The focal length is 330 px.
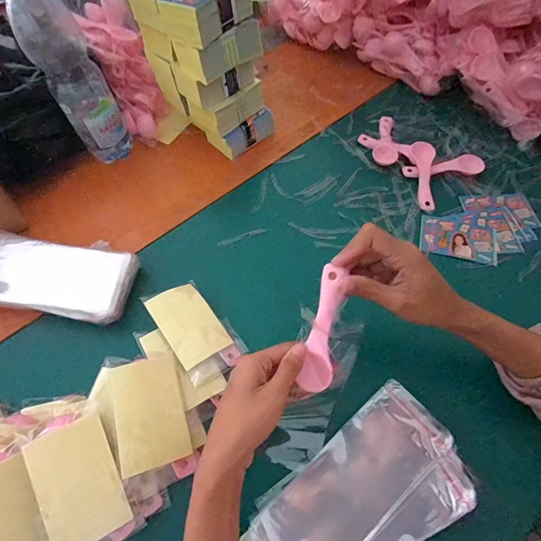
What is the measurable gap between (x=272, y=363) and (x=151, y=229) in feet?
0.876

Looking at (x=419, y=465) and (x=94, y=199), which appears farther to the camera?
(x=94, y=199)

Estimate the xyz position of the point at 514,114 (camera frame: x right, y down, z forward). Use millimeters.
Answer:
(369, -235, 506)

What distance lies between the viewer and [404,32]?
1.776 ft

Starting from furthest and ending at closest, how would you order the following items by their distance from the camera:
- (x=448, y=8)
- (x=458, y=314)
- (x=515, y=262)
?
(x=448, y=8) > (x=515, y=262) > (x=458, y=314)

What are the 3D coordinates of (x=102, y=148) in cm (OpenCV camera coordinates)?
(-23.5, -17.1, 45.7)

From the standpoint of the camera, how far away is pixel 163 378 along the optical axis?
0.327 metres

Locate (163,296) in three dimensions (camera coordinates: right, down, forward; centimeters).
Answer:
(-12.2, 3.0, 37.4)

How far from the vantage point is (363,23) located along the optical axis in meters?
0.573

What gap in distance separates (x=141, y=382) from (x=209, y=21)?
15.28 inches

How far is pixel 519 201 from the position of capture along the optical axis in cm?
46.7

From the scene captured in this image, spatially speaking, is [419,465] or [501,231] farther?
[501,231]

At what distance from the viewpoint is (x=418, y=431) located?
1.001ft

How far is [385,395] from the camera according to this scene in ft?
1.049

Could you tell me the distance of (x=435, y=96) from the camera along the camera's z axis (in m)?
0.558

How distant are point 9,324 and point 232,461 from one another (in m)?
0.319

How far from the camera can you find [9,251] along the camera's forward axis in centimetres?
38.0

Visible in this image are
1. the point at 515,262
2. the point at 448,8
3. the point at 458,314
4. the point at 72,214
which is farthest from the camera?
the point at 448,8

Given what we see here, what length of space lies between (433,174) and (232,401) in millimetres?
426

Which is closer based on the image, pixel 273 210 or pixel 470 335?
pixel 470 335

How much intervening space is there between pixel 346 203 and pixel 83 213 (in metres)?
0.372

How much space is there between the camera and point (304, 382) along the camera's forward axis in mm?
297

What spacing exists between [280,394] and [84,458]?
6.92 inches
